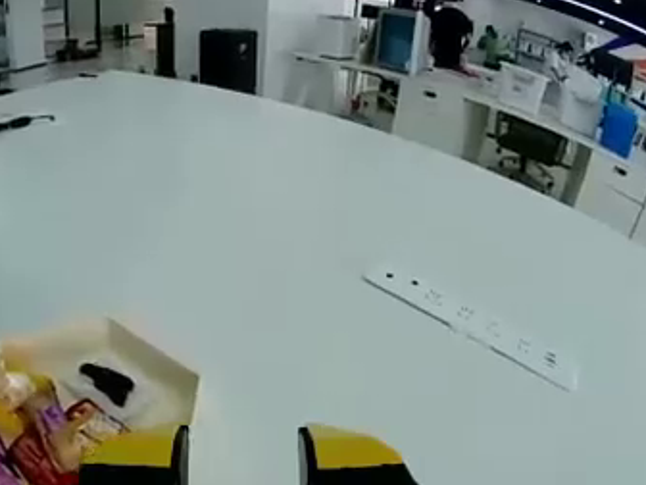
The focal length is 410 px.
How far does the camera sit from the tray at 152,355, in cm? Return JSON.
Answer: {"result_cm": 30.5}
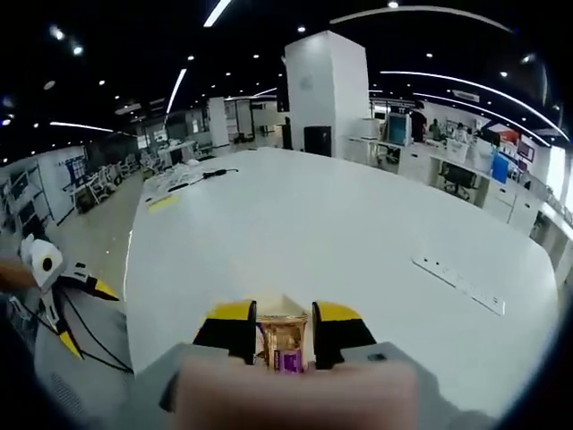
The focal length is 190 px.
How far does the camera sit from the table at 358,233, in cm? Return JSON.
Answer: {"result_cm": 45.3}
